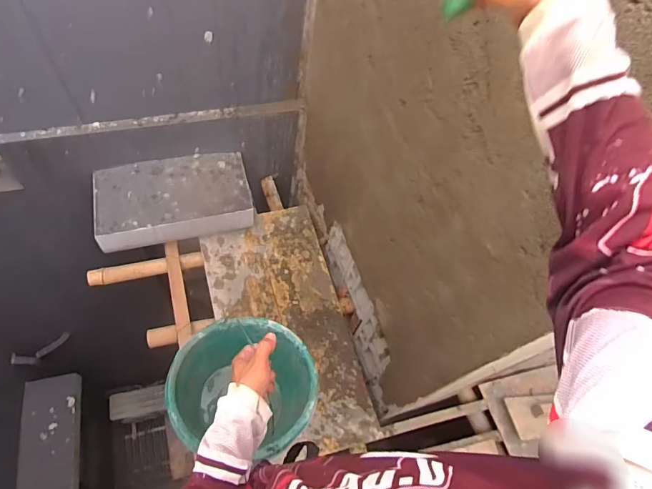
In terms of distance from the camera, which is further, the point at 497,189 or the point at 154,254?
the point at 154,254

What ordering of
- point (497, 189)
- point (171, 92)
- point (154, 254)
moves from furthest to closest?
1. point (154, 254)
2. point (171, 92)
3. point (497, 189)

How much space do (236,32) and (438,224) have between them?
3.097 ft

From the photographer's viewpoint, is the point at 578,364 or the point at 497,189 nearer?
the point at 578,364

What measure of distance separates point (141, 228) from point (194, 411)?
0.881m

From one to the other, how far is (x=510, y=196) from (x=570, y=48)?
37.5cm

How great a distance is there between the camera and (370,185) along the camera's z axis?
4.122 feet

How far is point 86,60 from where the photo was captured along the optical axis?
1.229 meters

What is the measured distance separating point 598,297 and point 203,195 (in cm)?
144.7

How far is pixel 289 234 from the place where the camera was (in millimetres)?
1767

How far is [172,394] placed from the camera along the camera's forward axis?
0.709m

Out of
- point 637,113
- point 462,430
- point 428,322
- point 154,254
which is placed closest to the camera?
point 637,113

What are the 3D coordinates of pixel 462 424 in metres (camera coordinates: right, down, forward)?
(0.548, 0.732, 1.723)

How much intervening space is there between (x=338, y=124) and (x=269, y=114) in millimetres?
371

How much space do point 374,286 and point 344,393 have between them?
1.402 feet

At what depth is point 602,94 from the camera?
354mm

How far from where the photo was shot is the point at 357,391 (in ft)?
4.902

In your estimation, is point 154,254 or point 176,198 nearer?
point 176,198

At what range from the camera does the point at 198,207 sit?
61.63 inches

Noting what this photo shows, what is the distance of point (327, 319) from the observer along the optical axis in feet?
5.335

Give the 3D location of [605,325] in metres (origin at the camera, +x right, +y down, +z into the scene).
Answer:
(0.209, 0.061, 0.329)

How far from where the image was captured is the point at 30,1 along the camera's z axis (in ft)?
3.417

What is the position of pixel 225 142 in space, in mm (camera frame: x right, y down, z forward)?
(-415, -418, 1644)
